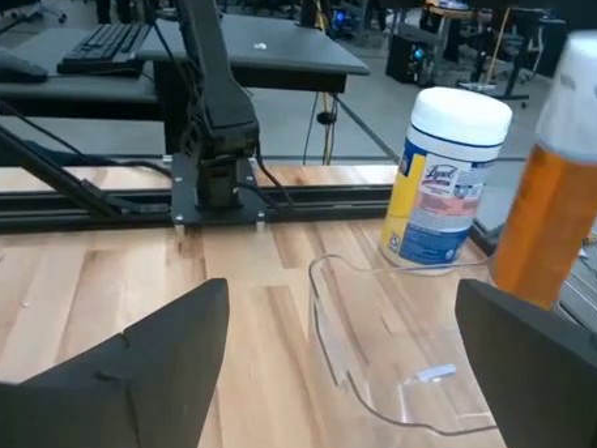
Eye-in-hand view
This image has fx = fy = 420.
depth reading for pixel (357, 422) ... 356 mm
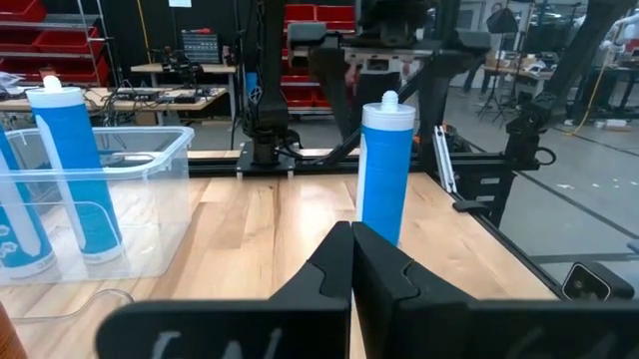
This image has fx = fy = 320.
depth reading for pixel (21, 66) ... 3812 mm
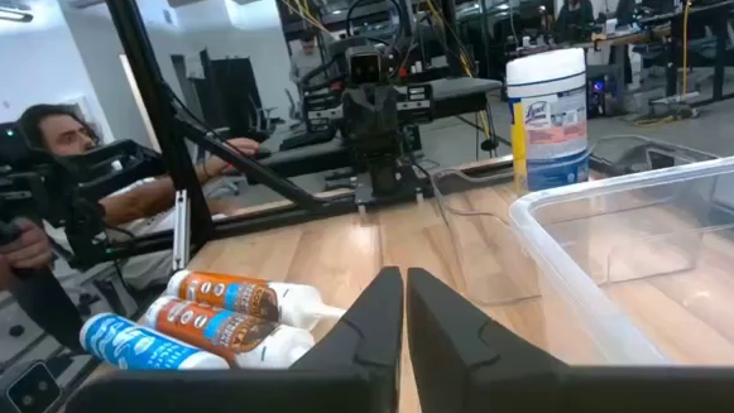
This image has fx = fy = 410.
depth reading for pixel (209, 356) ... 360 mm
